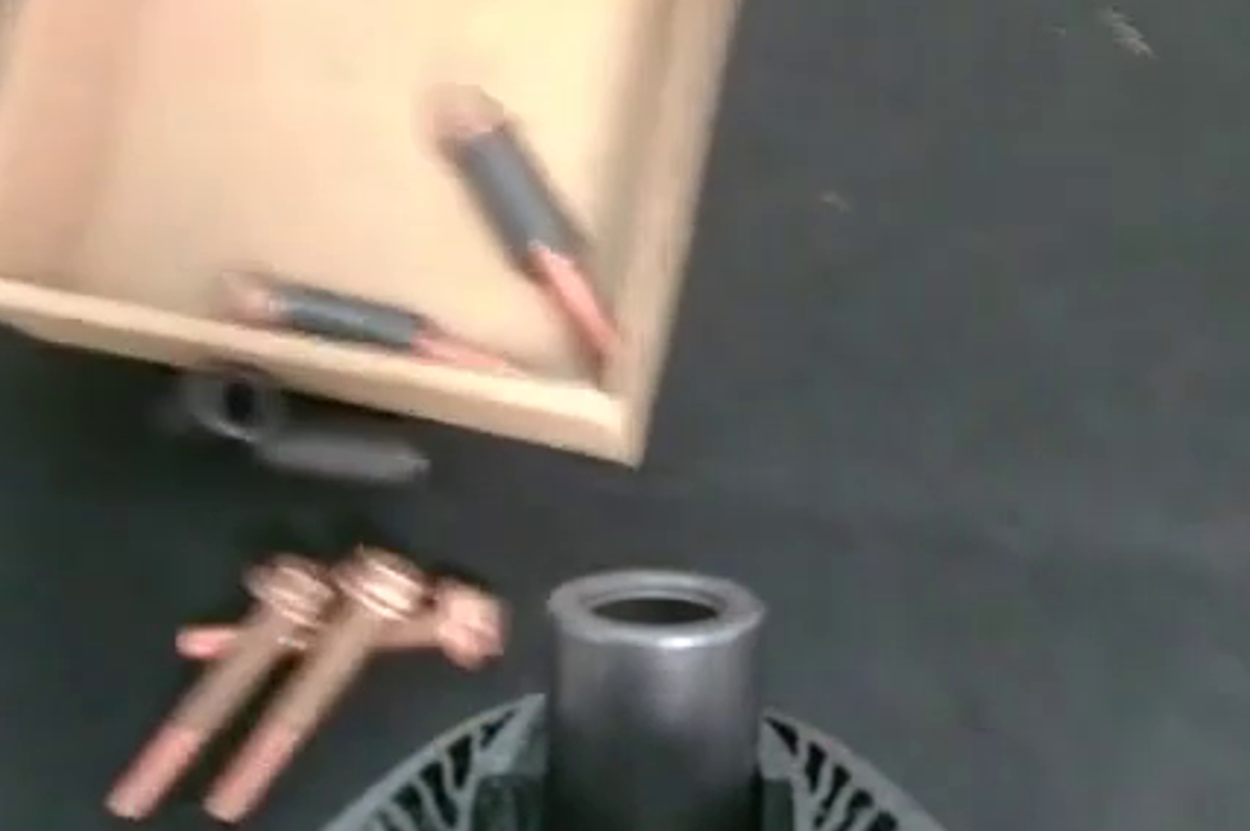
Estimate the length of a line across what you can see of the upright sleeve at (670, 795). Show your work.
True size ≈ 2.0 cm
Opposite edges: (549, 794), (759, 797)
Size in pixels = √((759 - 549)² + (797 - 794)²) = 210 px
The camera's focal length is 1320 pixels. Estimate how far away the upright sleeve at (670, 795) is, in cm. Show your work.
Distance = focal length × true size / size in pixels = 1320 × 2.0 / 210 = 12.6 cm
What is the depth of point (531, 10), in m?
0.35
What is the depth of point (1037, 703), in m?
0.32
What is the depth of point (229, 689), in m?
0.32
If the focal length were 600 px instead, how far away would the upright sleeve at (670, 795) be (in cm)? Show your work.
Distance = focal length × true size / size in pixels = 600 × 2.0 / 210 = 5.7 cm
